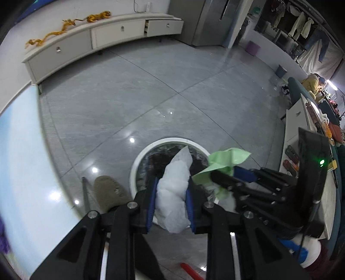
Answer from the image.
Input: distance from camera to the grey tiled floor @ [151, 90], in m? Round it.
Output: 0.84
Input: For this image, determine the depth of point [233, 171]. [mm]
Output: 185
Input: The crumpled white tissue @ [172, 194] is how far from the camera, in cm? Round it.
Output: 10
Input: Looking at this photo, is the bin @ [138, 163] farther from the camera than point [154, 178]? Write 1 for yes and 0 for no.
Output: 1
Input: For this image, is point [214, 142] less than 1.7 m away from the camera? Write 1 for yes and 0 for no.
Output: 1
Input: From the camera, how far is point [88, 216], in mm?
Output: 61
